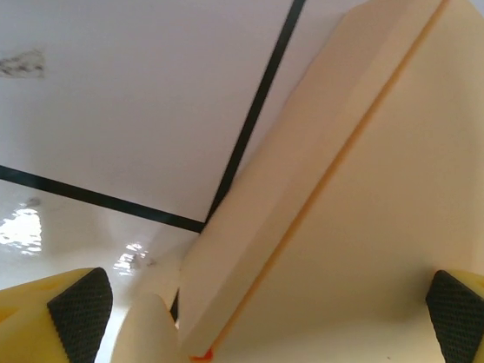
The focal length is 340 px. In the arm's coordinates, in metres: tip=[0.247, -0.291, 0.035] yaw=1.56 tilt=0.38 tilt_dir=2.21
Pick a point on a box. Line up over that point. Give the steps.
Box: at (406, 210)
Spot straight below the gripper: (270, 285)
Gap right in the image ~ 0.033 m
Gap up in the image ~ 0.022 m
Image right, in the arm's axes = (cos(yaw), sin(yaw)) = (cos(1.56), sin(1.56)) = (0.011, 1.000)
Image up, in the arm's axes = (-sin(yaw), cos(yaw)) = (-1.000, 0.011)
Move = gap right * image right + gap up * image up = 0.033 * (0.011, 1.000) + 0.022 * (-1.000, 0.011) = (-0.022, 0.033) m
Target = tip + move = (0.247, -0.291) + (-0.022, 0.033) = (0.225, -0.258) m
Length of the move = sqrt((-0.022)**2 + 0.033**2) = 0.040 m
Lined up before the move (within 0.02 m)? 0.040 >= 0.02, so no
